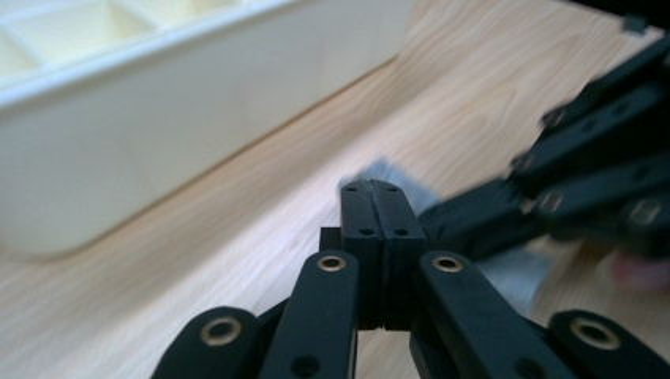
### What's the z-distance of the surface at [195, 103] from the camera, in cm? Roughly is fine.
15 cm

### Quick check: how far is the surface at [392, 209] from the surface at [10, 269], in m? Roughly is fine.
0.17 m

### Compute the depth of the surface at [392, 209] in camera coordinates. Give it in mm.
76 mm

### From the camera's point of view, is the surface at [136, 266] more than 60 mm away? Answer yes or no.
Yes

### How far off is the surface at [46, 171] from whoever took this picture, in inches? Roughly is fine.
5 in

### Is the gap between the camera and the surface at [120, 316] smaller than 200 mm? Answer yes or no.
Yes

